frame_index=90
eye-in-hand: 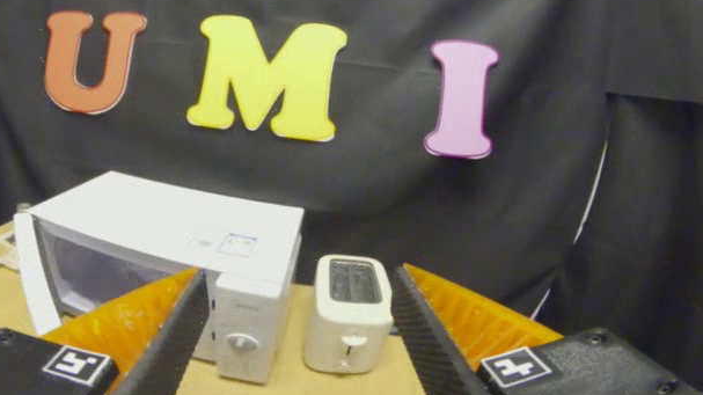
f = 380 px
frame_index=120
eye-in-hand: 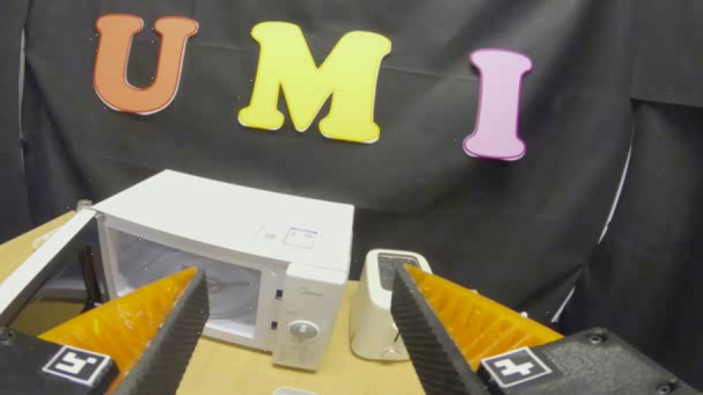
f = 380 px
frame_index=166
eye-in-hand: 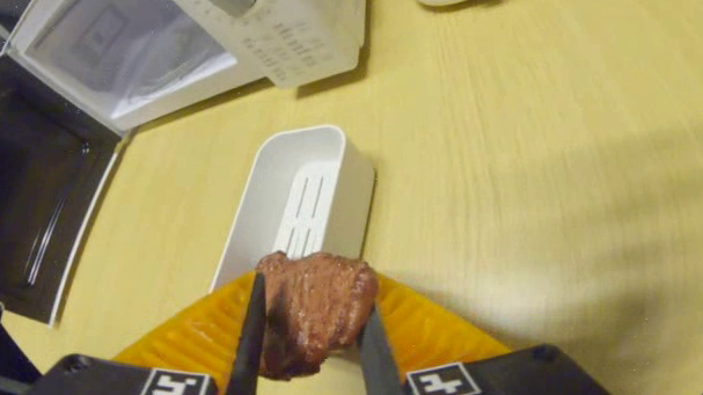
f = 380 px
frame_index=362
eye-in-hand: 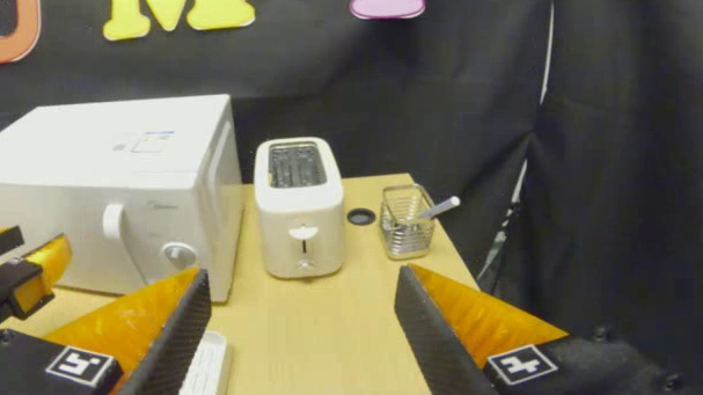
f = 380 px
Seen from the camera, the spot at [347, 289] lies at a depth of 56.1 centimetres.
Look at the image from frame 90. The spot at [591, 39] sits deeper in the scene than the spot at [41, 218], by 35.4 centimetres.
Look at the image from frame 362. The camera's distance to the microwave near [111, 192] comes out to 35.1 centimetres.
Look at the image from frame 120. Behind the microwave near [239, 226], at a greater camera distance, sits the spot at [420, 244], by 41.8 centimetres.
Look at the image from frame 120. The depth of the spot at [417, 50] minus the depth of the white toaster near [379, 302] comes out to 26.2 centimetres.
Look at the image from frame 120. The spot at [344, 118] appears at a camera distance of 89.9 centimetres.
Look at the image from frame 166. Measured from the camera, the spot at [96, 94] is 41.0 centimetres away.
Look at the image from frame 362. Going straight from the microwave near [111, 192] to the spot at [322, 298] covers 34.0 centimetres.
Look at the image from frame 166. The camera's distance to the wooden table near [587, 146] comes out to 18.4 centimetres.
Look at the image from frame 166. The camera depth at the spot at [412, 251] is 21.3 centimetres.
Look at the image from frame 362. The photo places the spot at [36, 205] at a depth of 34.7 centimetres.
